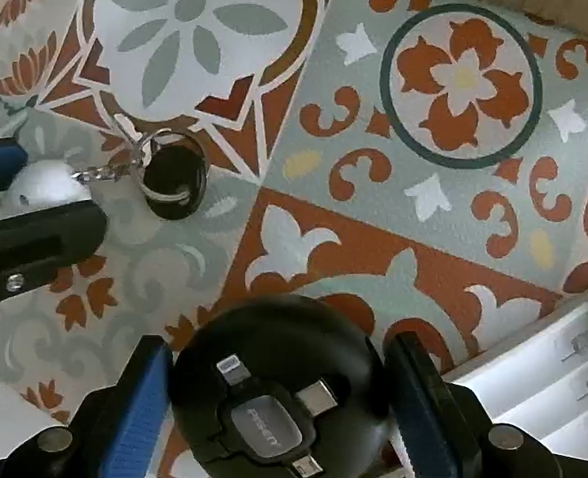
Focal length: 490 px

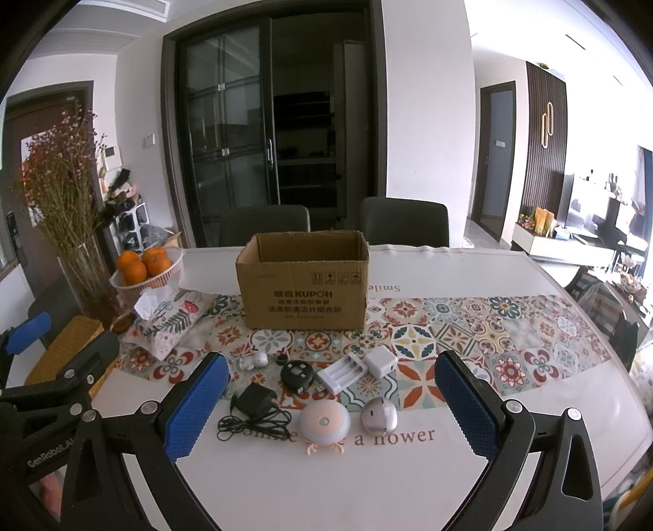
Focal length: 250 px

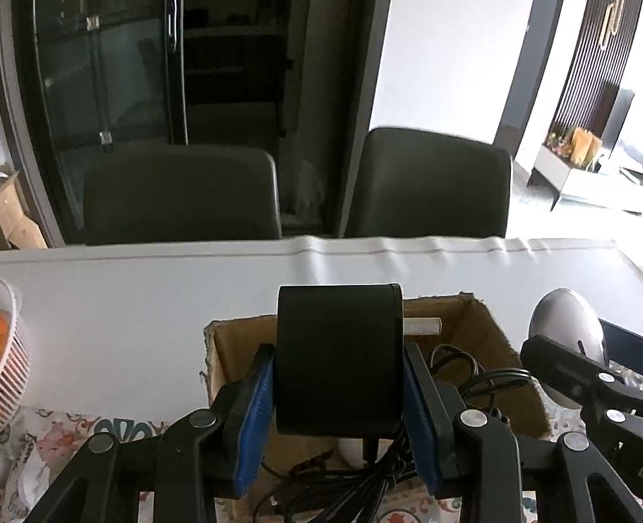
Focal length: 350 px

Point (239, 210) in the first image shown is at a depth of 5.6 inches.
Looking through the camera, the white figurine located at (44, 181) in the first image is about 4.9 inches away.
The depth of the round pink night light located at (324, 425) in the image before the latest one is 11.4 inches.
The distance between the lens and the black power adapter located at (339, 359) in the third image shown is 4.3 inches.
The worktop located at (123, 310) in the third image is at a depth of 17.0 inches.
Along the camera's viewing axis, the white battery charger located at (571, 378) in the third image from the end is 4.6 inches out.
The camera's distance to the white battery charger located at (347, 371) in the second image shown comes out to 15.6 inches.
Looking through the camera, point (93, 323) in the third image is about 16.1 inches away.
